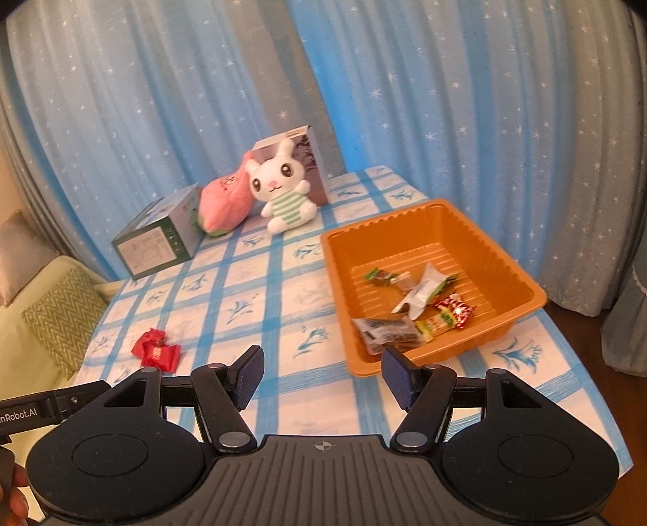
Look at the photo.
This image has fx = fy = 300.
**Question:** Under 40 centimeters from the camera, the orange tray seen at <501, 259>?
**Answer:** yes

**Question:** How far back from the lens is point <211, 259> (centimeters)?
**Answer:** 64.9 centimeters

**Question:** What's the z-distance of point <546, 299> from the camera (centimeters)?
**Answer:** 24.1 centimeters

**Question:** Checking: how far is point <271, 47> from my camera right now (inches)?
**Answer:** 23.7 inches

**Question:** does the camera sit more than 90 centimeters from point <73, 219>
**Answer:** yes

